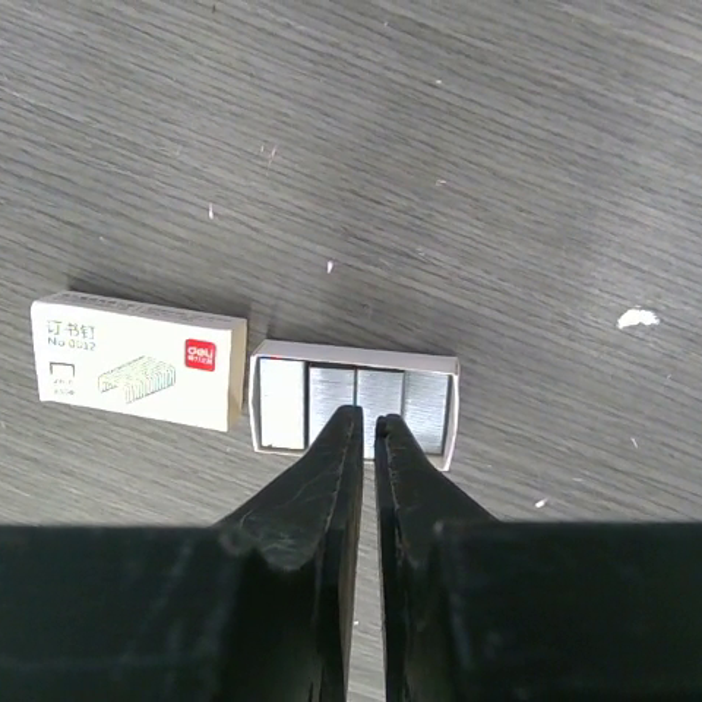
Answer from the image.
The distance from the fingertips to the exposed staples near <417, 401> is 26 millimeters.
